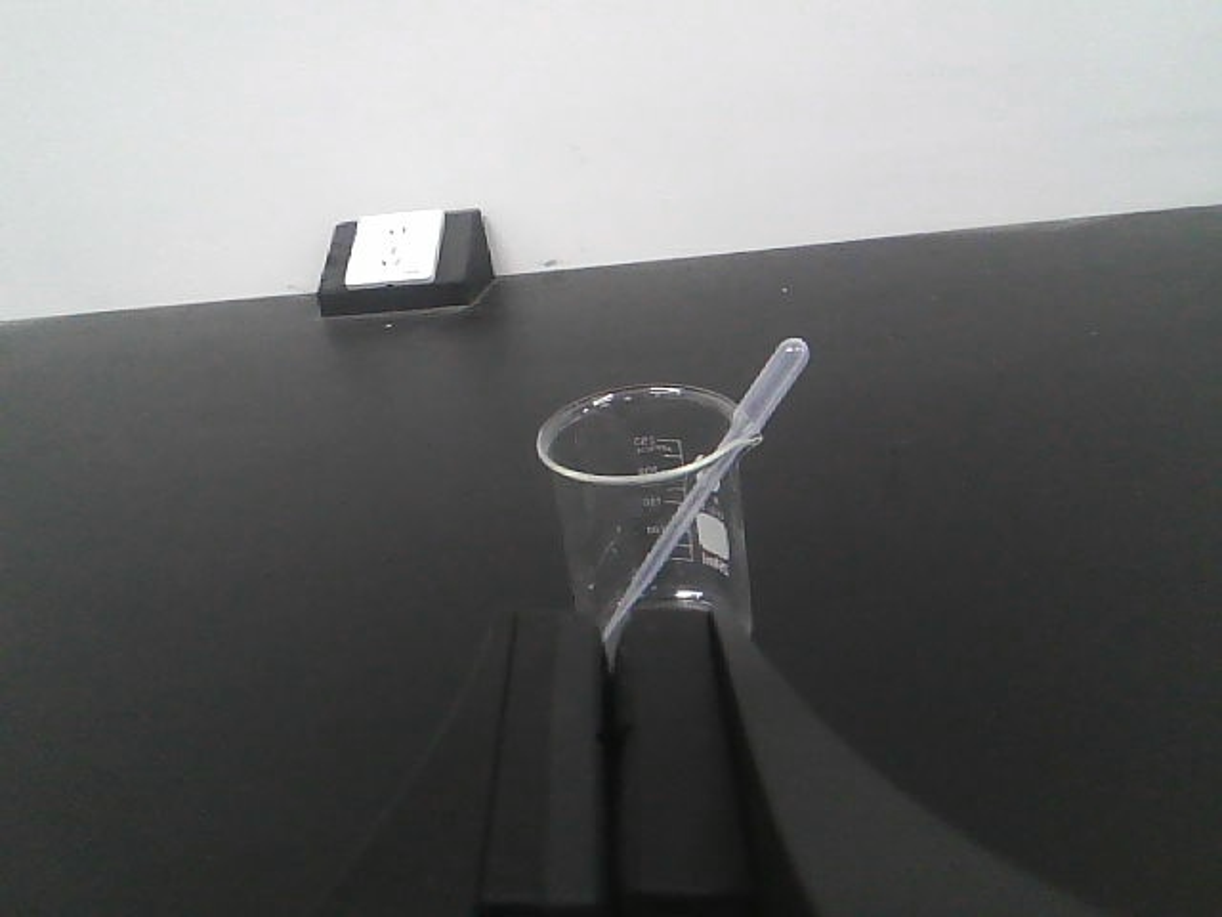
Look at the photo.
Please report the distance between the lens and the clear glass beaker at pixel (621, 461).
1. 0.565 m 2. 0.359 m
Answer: 2
